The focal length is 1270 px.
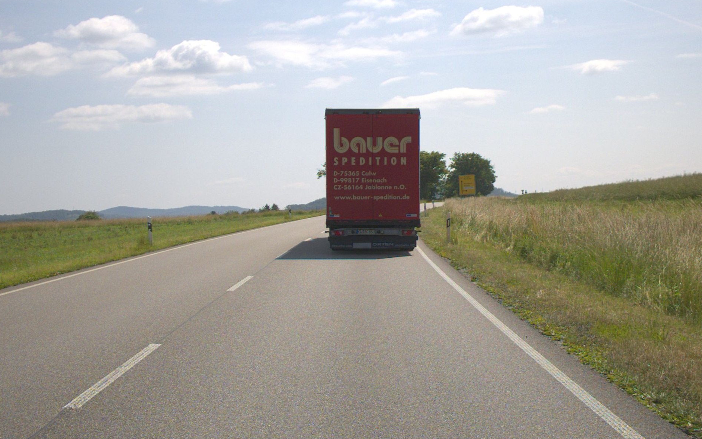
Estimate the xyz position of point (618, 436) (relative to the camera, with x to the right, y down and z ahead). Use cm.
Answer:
(175, 141, 835)

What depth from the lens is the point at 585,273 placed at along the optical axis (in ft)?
79.3

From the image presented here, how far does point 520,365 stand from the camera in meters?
11.8

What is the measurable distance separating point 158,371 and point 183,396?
4.93 ft

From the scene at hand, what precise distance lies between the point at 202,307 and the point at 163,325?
8.54 ft

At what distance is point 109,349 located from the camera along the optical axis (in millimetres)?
13130

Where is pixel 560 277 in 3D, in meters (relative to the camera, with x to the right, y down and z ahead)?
(3.98, 1.09, 24.22)

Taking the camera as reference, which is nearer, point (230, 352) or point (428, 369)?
point (428, 369)

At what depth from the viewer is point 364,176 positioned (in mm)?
33824

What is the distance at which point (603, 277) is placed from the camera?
875 inches

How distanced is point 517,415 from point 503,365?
110 inches

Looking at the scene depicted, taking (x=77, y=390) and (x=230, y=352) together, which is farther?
(x=230, y=352)

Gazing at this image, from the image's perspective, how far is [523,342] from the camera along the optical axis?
45.6 feet

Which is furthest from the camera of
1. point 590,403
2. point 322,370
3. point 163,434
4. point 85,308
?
point 85,308

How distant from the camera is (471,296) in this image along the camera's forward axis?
20272 millimetres

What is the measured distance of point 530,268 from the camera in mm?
26953

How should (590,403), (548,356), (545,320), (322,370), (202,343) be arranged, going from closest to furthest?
(590,403) < (322,370) < (548,356) < (202,343) < (545,320)

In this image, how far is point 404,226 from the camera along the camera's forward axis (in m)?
33.7

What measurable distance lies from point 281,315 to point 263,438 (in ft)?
28.6

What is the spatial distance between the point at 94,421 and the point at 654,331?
7.43 metres

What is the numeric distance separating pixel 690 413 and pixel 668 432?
0.75 m

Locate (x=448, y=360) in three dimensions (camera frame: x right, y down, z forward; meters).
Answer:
(0.94, 1.34, 12.21)

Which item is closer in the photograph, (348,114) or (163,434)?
(163,434)
